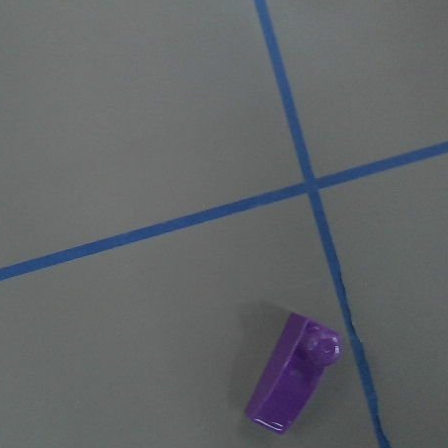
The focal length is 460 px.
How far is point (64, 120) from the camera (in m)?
0.394
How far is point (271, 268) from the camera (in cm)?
39.8
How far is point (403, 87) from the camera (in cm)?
41.0
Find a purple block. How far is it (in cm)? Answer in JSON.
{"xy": [308, 347], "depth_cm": 34.4}
